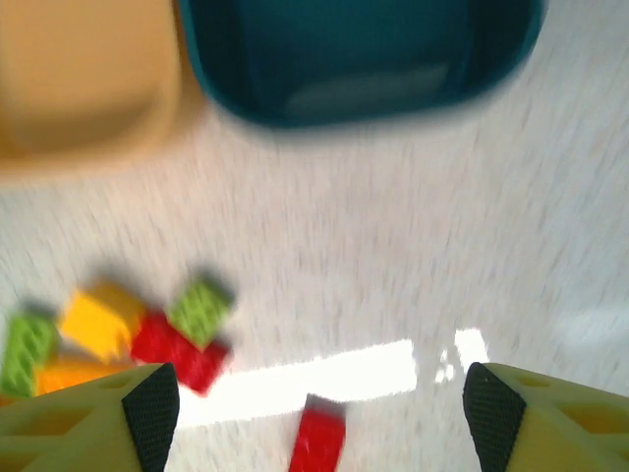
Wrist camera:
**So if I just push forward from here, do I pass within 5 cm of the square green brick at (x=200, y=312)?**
No.

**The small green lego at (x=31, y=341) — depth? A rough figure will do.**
Around 27 cm.

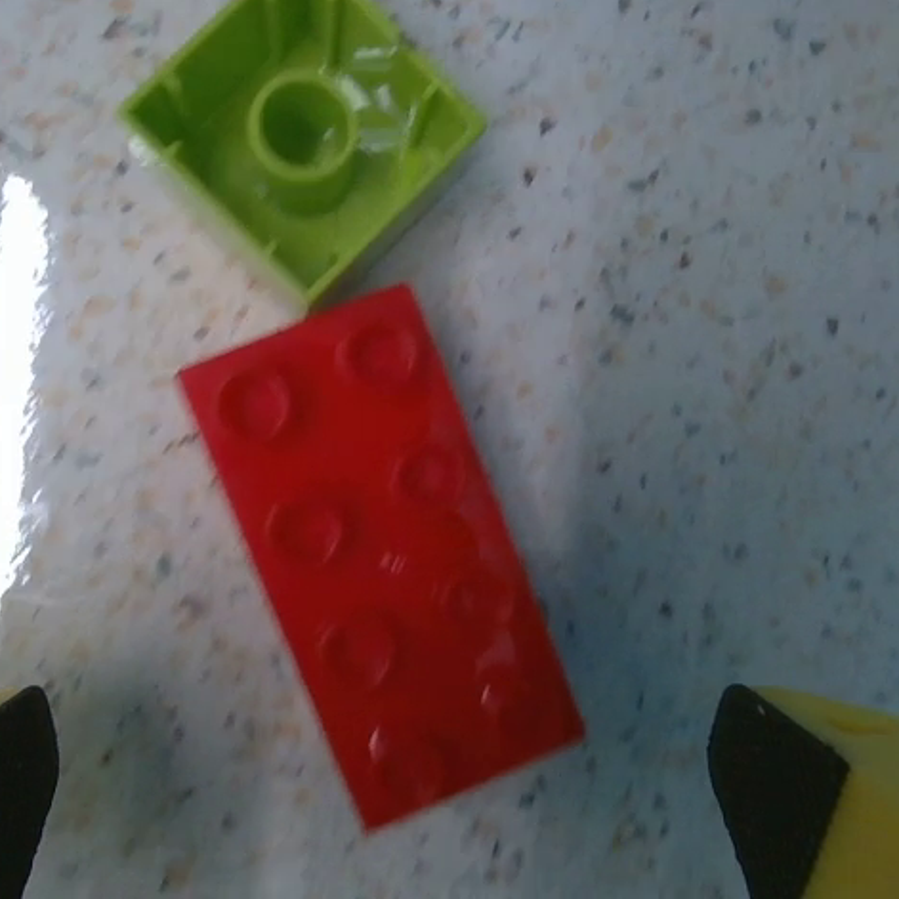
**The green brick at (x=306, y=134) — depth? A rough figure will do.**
Around 10 cm.

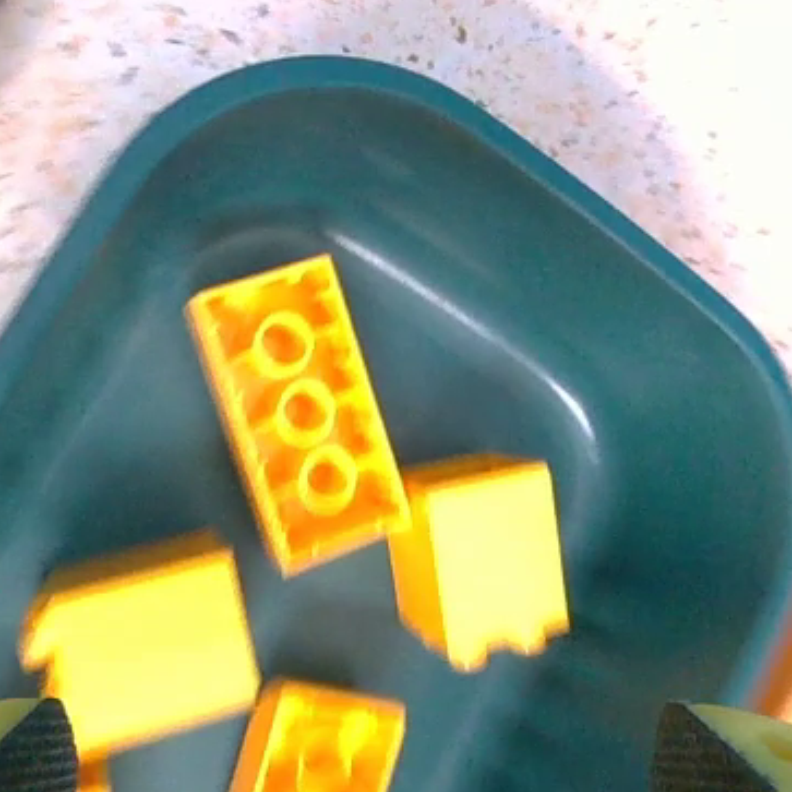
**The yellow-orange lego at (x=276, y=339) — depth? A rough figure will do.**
Around 19 cm.

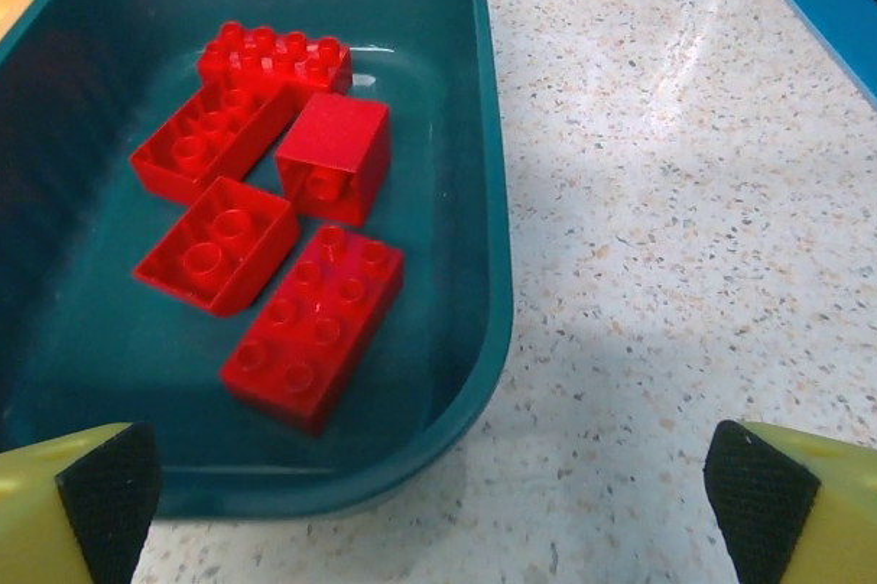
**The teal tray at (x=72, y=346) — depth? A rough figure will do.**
Around 19 cm.

